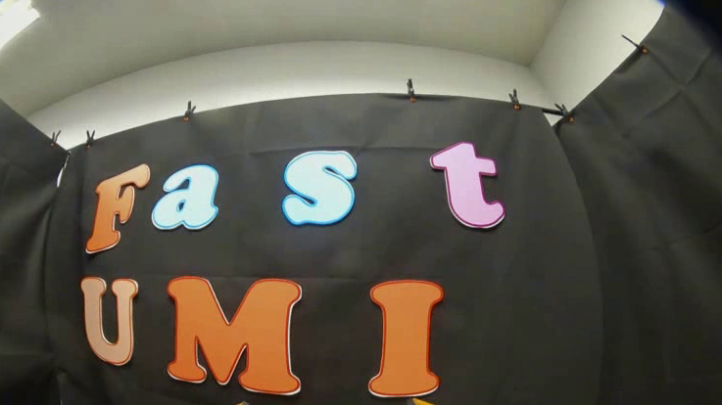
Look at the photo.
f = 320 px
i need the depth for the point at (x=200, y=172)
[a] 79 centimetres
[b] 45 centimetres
a
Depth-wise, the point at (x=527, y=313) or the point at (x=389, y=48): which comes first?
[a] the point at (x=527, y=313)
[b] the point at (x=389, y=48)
a
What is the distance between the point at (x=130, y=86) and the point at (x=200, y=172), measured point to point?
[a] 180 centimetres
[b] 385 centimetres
a
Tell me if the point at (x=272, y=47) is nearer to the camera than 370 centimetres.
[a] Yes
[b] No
a
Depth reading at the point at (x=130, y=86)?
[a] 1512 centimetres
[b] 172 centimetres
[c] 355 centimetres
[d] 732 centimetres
b
